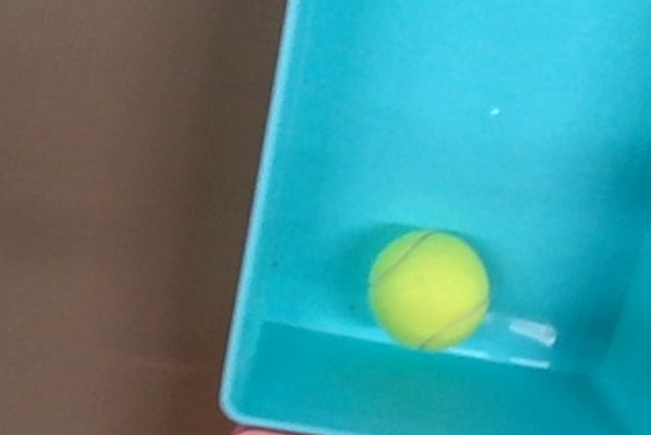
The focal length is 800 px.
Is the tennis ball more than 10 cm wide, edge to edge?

no

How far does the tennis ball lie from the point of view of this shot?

42.0 cm

